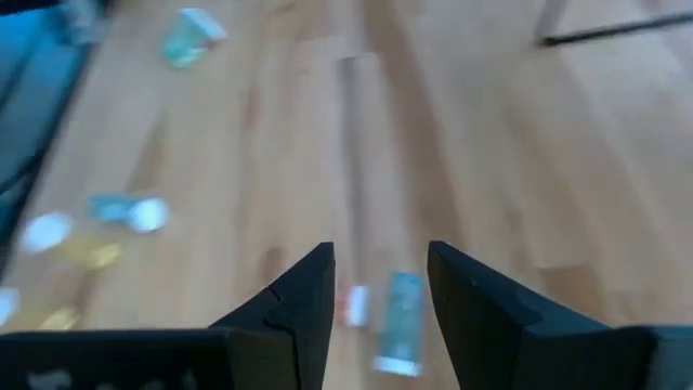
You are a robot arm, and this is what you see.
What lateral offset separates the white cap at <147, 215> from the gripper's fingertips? 7.4 inches to the left.
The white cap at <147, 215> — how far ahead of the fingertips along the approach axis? 7.0 inches.
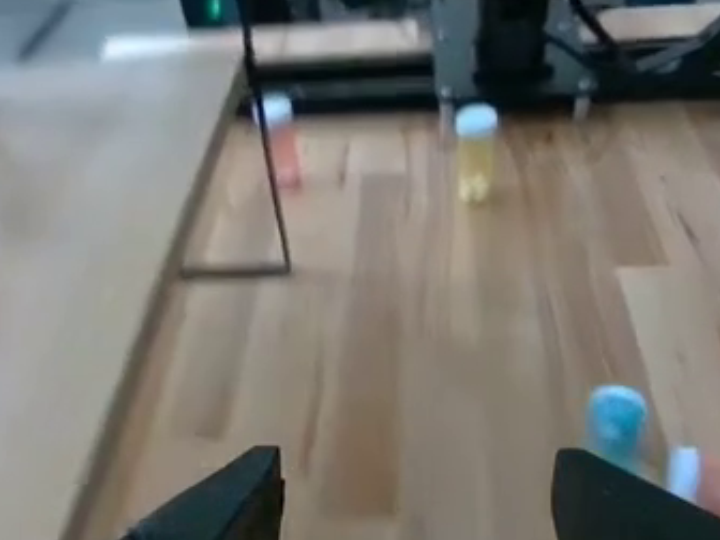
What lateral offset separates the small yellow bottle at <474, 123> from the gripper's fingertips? 2.3 inches to the right.
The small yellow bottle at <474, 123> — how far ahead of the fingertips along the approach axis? 14.7 inches.
